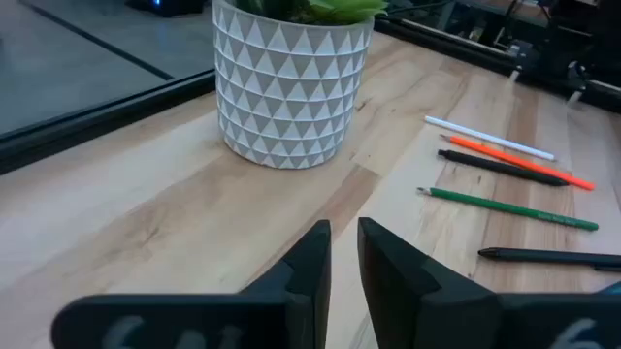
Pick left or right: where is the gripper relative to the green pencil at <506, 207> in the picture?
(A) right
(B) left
B

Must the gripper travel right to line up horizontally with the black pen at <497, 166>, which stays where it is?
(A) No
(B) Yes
B

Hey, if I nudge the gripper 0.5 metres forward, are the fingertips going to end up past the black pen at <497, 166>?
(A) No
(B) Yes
B

